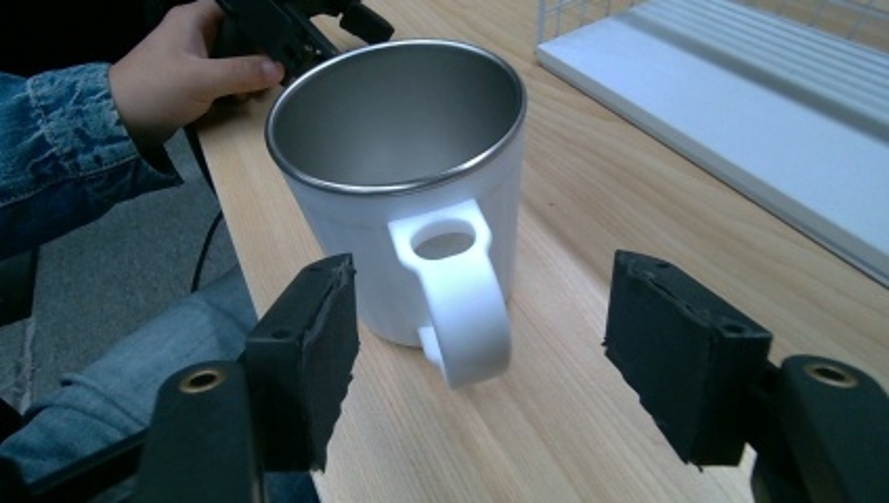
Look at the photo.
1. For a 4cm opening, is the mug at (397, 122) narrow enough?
Nope
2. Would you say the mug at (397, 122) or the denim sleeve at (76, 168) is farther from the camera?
denim sleeve
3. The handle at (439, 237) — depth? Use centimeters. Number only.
14.0
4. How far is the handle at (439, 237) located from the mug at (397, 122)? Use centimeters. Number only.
6.8
